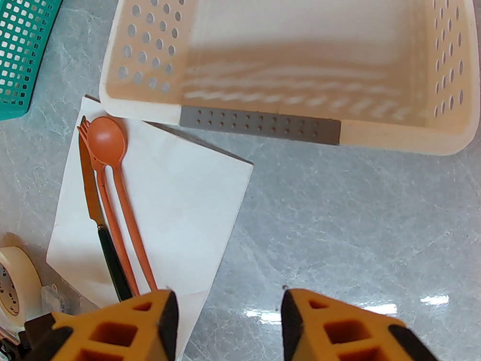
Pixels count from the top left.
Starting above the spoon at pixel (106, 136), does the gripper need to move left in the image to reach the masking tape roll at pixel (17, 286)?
yes
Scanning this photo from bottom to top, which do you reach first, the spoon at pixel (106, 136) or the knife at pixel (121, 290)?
the knife
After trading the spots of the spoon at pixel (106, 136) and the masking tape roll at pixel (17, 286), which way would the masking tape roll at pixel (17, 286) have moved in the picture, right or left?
right
